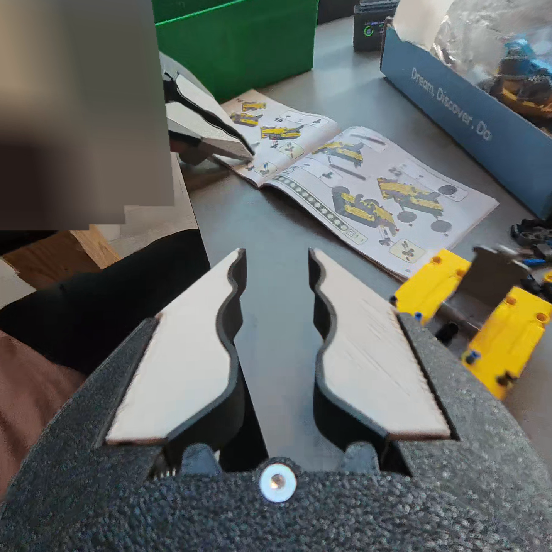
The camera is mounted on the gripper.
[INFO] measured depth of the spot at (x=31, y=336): 365 mm
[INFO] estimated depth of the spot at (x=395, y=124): 365 mm
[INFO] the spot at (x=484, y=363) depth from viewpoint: 160 mm
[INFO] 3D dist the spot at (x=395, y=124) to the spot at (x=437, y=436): 383 mm
